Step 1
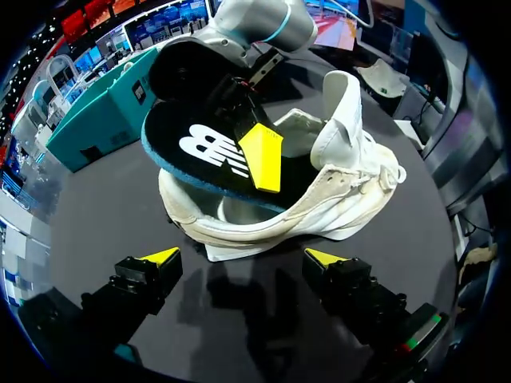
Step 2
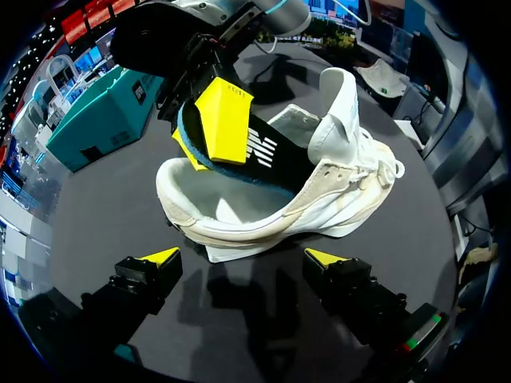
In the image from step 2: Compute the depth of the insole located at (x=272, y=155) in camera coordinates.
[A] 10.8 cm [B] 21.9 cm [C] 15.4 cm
[A]

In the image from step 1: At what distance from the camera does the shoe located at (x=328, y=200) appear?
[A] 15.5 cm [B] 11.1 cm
[B]

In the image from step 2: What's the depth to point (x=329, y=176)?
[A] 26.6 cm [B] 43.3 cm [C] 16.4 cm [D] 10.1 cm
[D]

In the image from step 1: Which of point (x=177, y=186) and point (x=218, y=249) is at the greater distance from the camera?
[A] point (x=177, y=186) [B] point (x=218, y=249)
[B]

